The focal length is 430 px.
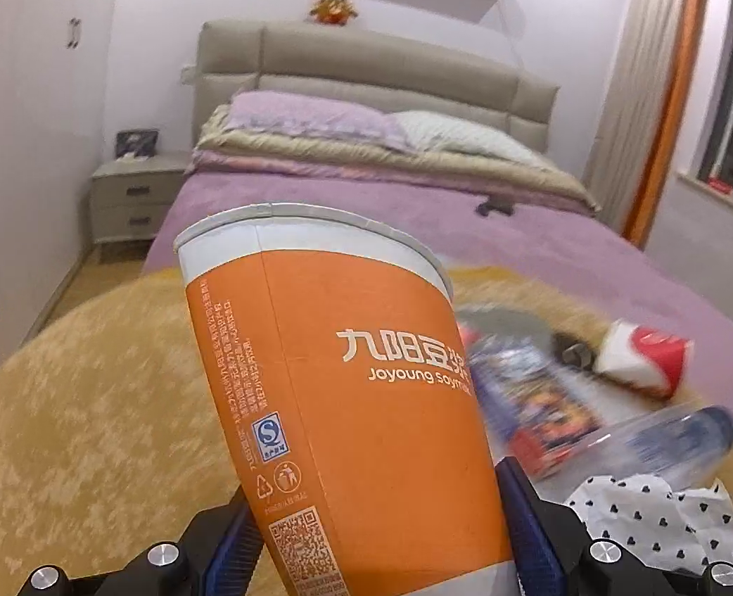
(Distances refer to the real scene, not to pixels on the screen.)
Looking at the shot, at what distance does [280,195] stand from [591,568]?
123.0cm

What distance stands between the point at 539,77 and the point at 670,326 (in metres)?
1.818

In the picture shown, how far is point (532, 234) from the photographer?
1.301 metres

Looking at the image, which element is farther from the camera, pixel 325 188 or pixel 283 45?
pixel 283 45

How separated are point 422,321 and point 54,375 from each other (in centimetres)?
22.7

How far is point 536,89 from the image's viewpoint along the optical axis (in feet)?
6.910

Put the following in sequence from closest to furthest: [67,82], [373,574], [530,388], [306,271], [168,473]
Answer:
[373,574], [306,271], [168,473], [530,388], [67,82]

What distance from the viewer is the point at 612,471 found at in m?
0.167

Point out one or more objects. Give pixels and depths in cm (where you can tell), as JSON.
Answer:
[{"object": "clear bottle", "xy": [676, 444]}, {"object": "heart-print wrapper", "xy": [655, 521], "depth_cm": 10.7}, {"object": "colourful box", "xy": [535, 402], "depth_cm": 23.4}, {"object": "orange soymilk cup", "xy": [345, 416], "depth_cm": 8.7}, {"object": "panda rug", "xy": [57, 458], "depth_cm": 16.7}, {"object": "red-and-white cup", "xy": [644, 356], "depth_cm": 27.4}]

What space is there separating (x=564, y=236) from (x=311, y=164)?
2.948 feet

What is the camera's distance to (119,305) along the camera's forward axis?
11.05 inches

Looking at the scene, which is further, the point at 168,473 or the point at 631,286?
the point at 631,286

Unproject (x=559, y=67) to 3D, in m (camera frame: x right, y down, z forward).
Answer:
(1.132, -1.450, 2.189)

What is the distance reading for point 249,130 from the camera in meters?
1.424

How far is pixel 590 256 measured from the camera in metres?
1.243

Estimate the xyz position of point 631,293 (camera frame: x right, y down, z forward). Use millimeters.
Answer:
(725, -36, 1036)

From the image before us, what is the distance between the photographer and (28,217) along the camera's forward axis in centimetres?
118.1

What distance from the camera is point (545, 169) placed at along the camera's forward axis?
1774 millimetres
